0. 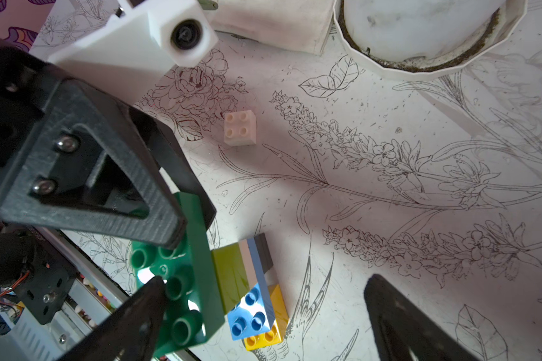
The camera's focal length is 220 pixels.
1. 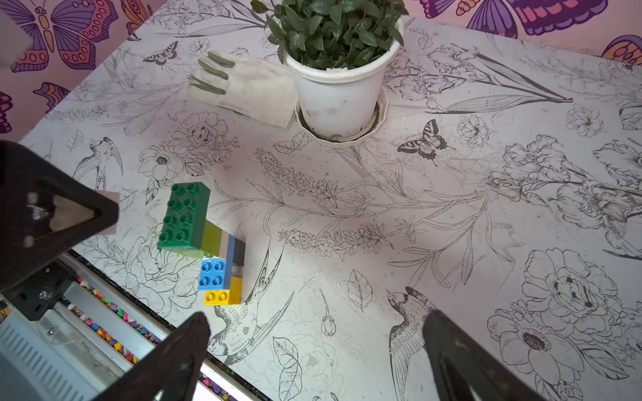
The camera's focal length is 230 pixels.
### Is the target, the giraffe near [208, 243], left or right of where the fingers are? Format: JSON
{"estimate": "left"}

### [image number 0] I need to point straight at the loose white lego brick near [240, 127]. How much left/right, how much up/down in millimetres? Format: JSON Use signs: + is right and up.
{"right_mm": -29, "up_mm": 18}

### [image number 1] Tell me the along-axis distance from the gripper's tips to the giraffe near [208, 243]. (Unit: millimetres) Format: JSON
{"estimate_mm": 134}

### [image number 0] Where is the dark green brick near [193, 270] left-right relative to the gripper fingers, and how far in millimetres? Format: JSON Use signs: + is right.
{"right_mm": -33}

